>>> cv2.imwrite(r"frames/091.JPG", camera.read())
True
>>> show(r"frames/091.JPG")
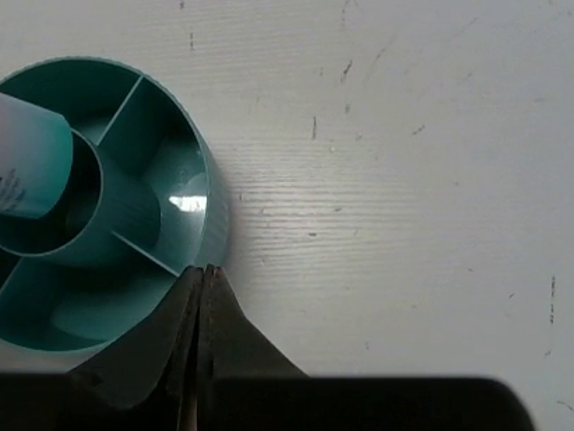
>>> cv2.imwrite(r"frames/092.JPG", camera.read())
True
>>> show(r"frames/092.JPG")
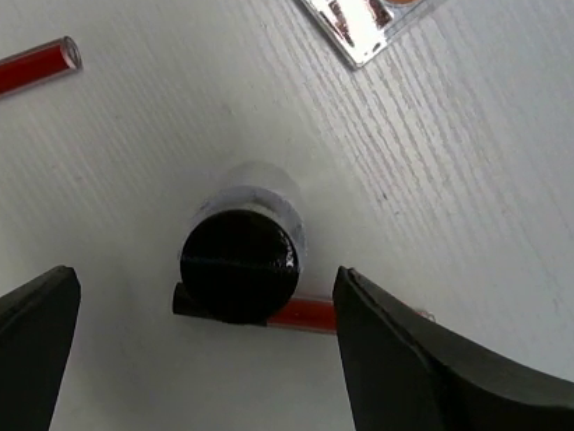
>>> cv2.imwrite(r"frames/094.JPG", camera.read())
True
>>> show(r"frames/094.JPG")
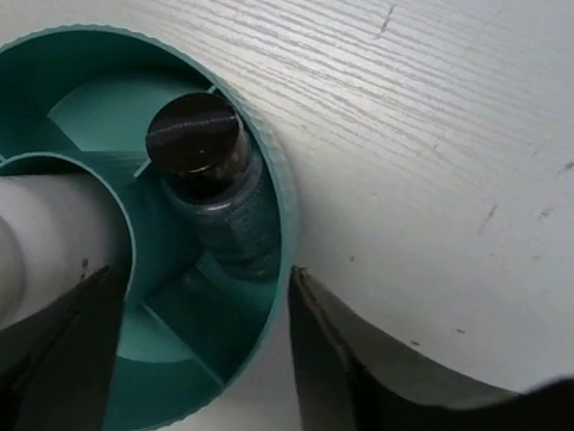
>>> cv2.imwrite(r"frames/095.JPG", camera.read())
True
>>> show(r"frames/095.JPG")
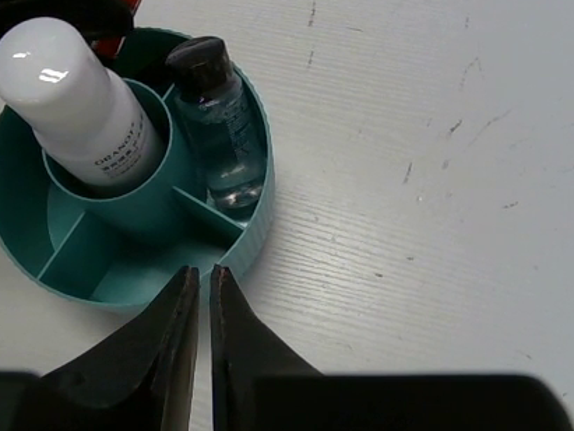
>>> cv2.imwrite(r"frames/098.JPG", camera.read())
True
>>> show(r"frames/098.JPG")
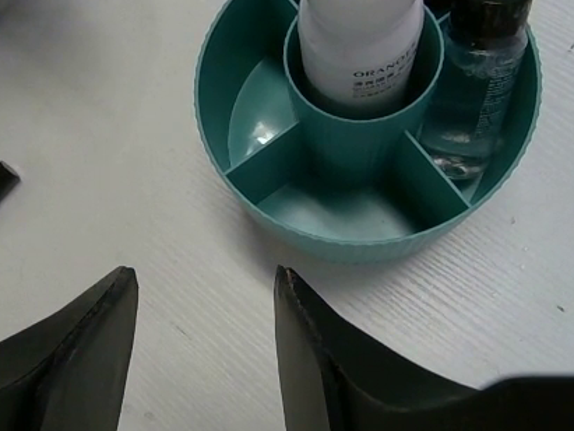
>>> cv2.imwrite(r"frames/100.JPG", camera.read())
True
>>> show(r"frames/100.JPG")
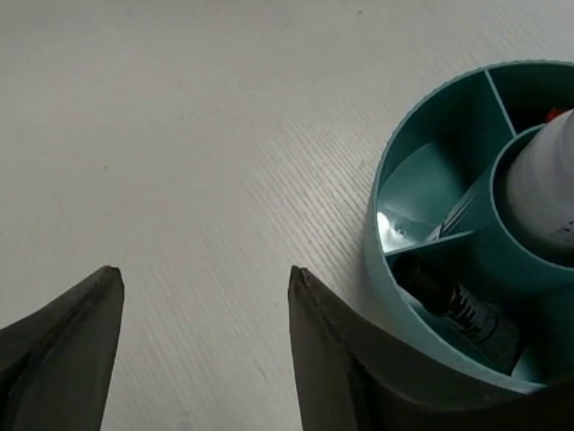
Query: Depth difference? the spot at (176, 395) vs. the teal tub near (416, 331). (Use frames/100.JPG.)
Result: 71 mm.
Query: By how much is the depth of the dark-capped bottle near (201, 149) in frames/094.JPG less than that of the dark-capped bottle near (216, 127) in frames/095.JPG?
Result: 115 mm.
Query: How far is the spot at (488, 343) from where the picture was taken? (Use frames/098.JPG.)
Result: 306 mm.
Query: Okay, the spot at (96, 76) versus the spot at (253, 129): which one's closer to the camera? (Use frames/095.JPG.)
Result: The spot at (96, 76).
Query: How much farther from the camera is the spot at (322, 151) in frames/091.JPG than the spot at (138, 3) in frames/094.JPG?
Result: 81 mm.
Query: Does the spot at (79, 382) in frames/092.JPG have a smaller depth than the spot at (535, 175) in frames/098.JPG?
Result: Yep.
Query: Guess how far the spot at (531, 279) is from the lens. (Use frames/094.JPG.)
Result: 268 mm.
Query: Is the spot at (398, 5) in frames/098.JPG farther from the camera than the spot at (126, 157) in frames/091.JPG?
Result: Nope.
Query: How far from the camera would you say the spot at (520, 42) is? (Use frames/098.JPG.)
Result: 233 mm.
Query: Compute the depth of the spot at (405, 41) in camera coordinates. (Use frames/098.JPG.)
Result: 191 mm.
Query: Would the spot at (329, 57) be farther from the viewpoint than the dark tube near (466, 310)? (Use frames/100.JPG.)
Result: Yep.
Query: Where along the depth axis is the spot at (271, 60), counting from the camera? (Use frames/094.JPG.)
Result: 269 mm.
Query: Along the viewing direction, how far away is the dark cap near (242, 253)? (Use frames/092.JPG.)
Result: 131 mm.
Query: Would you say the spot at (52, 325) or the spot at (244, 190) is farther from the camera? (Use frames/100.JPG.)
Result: The spot at (244, 190).
